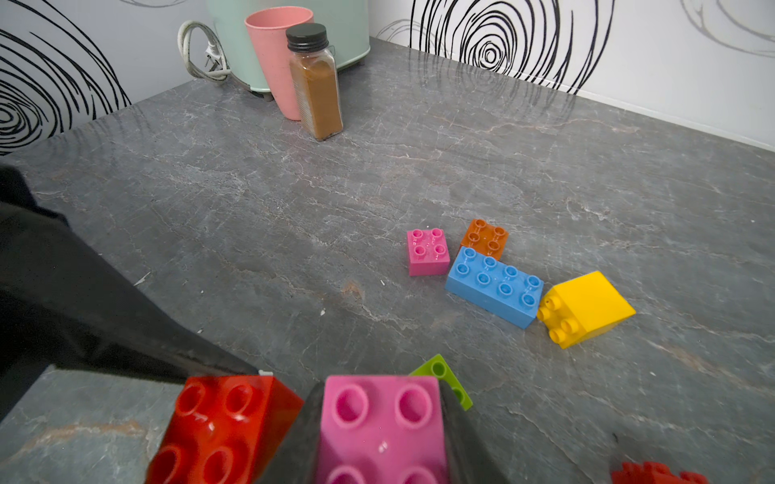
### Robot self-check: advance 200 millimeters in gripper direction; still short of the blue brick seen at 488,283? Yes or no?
no

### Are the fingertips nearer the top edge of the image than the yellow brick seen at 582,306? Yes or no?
no

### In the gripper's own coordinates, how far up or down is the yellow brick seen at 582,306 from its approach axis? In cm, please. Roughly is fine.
3 centimeters down

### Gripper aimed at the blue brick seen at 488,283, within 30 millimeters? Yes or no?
no

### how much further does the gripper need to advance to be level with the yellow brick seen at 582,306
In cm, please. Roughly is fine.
roughly 8 centimeters

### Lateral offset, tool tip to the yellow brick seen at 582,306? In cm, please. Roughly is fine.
13 centimeters right

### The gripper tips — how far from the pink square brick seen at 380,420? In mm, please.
roughly 28 millimeters

